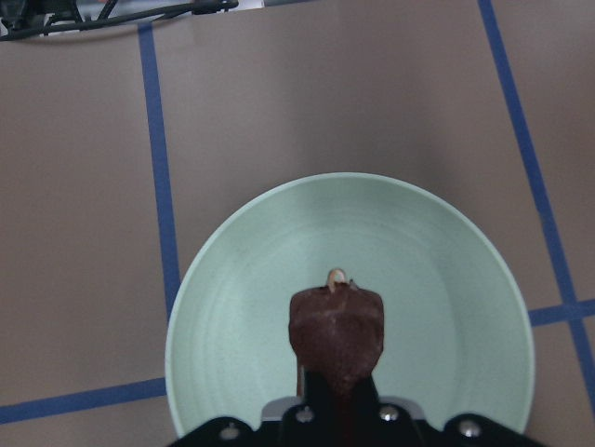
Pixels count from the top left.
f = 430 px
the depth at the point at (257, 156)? Around 27.9 centimetres.
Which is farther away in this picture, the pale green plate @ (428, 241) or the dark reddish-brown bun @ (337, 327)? The pale green plate.
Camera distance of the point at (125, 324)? Around 25.3 centimetres.
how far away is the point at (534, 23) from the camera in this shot Around 30.8 centimetres.
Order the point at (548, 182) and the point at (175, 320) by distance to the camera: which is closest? The point at (175, 320).
